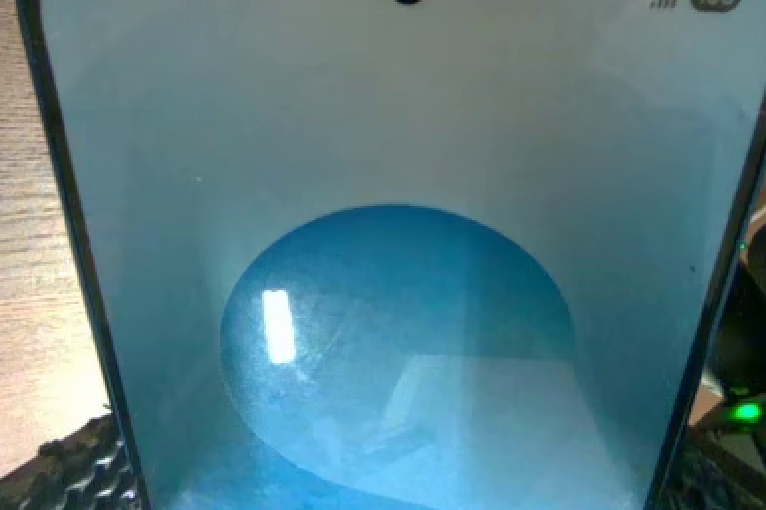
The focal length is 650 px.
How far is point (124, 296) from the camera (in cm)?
6.8
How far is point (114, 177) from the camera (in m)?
0.06
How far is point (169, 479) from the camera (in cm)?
8.1
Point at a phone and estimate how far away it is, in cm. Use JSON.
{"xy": [411, 129], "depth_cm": 5.9}
